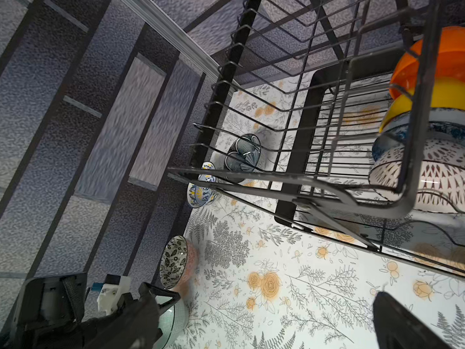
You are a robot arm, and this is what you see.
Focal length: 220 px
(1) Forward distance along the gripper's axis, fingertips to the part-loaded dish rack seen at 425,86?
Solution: 49 millimeters.
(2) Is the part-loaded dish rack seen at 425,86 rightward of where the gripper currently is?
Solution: Yes.
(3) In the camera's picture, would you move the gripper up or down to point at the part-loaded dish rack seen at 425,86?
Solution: Up.
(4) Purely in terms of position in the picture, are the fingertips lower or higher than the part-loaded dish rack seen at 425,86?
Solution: Lower.
